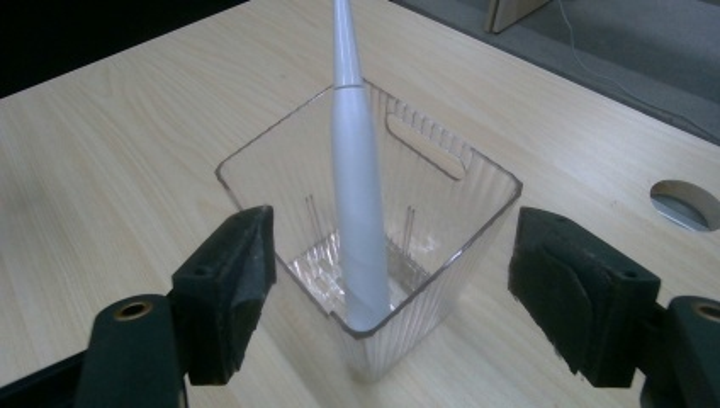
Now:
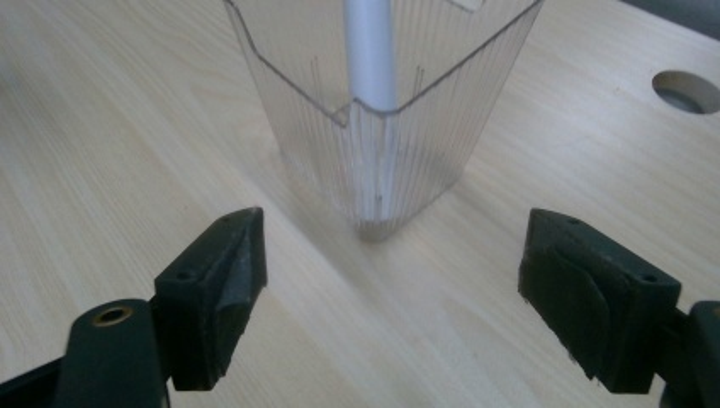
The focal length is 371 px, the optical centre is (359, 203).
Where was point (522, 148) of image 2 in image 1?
hidden
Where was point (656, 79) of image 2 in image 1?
[654, 187]
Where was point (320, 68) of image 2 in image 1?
[314, 203]
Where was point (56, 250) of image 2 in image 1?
hidden
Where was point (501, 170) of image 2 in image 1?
[496, 299]
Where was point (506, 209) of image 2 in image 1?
[501, 345]
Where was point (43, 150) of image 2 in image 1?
[54, 271]
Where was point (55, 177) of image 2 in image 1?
[62, 302]
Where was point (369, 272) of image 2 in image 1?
out of view
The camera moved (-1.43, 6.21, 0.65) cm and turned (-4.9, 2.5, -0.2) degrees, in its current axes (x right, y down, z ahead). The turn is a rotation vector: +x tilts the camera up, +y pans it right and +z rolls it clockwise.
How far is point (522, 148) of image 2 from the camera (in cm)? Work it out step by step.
Match in image 1: hidden, so can't triangulate
Estimated depth: about 24.7 cm
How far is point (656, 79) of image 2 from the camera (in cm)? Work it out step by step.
Match in image 1: (654, 187)
Lens distortion: small
Without the rotation = (654, 187) rotated by (4.9, -2.5, 0.2) degrees = (631, 157)
Parallax in y = 157 - 79 = 78 px
Pixels from centre = 157 - 203 = -46 px
Depth = (focal length * move down - pixels from centre * move ahead) / parallax = (371 * 6.21 - (-46) * 0.65) / 78 = (2303.91 - (-29.9)) / 78 = 2333.81 / 78 = 29.9 cm
